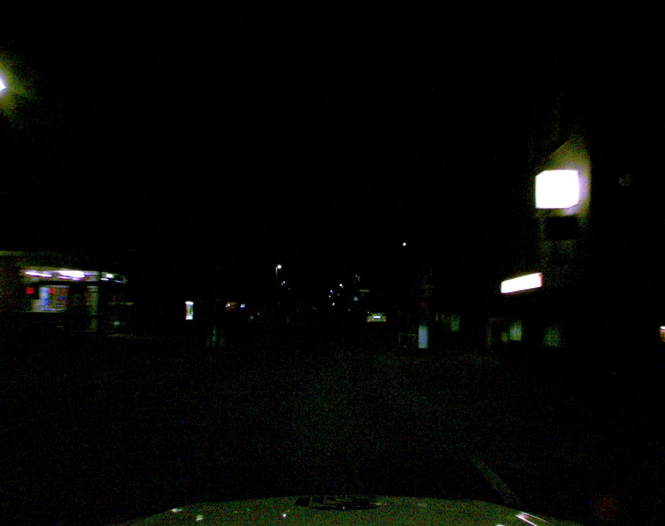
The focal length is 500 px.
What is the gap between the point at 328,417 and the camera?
693 centimetres

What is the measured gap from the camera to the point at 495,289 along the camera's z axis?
18.6m

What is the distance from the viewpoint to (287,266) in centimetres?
4400

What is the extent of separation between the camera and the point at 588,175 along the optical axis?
11.4 metres

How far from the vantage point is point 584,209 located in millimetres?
11306

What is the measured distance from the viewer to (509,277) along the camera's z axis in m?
16.9

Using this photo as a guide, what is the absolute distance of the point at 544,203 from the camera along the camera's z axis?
1388 cm
